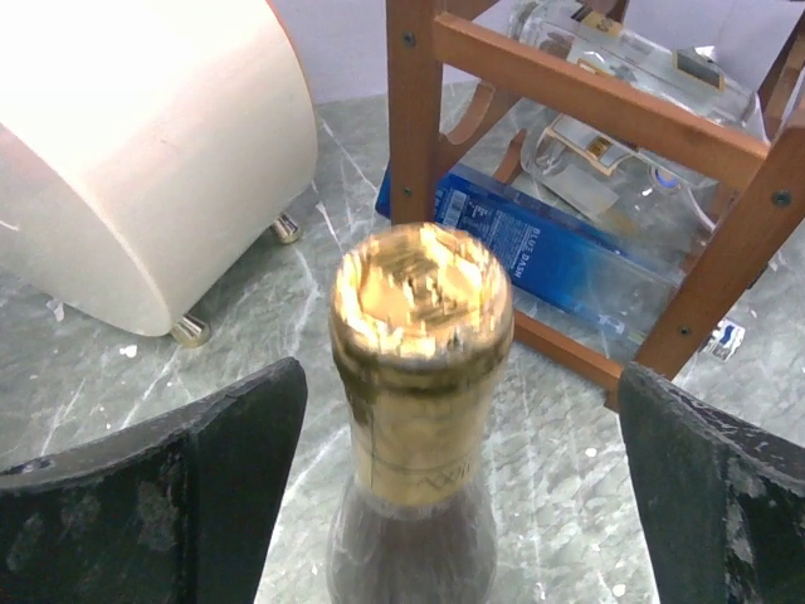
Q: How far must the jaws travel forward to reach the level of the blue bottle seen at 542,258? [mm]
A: 214 millimetres in the pointing direction.
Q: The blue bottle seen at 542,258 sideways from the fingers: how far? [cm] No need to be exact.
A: 5 centimetres to the right, approximately.
